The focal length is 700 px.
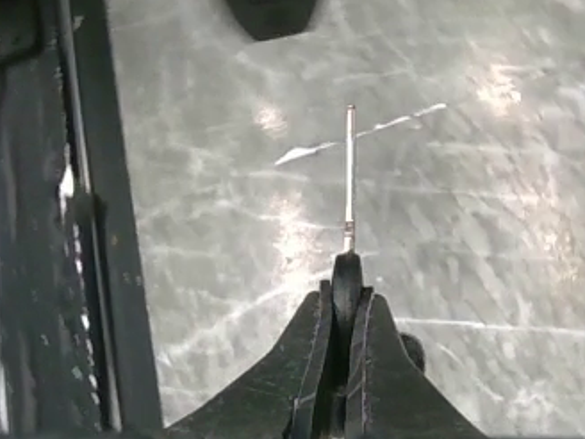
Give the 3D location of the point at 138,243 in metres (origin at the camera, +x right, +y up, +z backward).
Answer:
(-0.098, -0.016, -0.465)

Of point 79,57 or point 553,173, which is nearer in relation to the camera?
point 553,173

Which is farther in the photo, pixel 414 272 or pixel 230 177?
pixel 230 177

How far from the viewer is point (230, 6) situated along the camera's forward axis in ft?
0.61

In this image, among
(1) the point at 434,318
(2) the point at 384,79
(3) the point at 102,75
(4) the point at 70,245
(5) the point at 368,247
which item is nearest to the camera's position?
(1) the point at 434,318

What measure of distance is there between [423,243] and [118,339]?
201 millimetres

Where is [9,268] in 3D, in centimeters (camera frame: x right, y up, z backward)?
(-18.6, -3.3, -48.7)

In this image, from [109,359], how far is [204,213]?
0.354 feet

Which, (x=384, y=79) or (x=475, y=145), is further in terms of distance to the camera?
(x=384, y=79)

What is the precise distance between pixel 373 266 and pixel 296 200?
0.07 metres

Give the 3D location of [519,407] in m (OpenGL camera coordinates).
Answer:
(0.119, -0.099, -0.356)

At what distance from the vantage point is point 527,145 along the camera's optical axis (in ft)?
1.30

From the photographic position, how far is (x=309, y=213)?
0.43m

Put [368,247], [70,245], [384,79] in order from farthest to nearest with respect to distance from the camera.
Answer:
1. [70,245]
2. [384,79]
3. [368,247]

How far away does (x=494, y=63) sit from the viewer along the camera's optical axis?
0.42 metres

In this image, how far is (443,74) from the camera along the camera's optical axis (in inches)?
16.85

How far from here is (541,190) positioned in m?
0.39

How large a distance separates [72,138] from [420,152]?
248mm

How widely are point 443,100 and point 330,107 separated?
72 mm

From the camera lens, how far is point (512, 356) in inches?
14.36

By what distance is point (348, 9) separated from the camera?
464mm

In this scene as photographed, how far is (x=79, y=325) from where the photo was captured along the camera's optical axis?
1.508 ft

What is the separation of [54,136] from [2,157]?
0.04 meters
